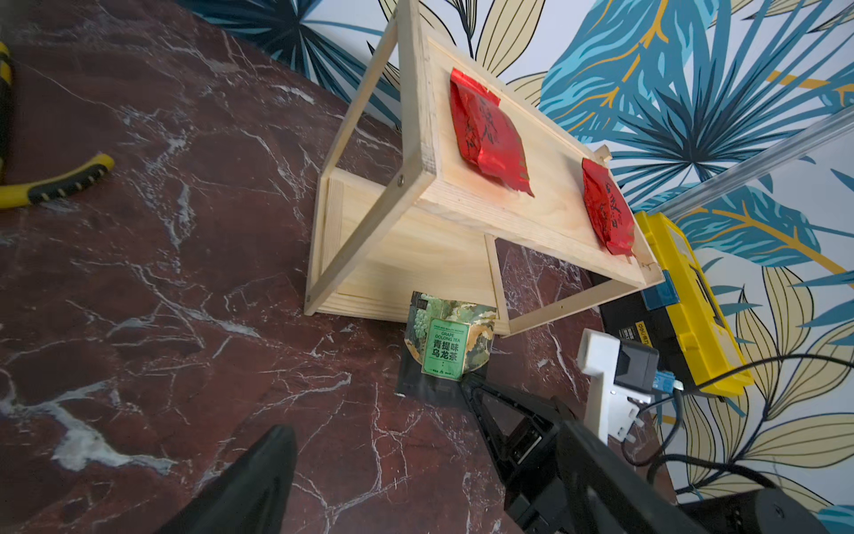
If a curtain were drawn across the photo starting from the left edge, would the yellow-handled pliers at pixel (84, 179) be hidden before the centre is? yes
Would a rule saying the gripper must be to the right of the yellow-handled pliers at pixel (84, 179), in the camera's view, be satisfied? yes
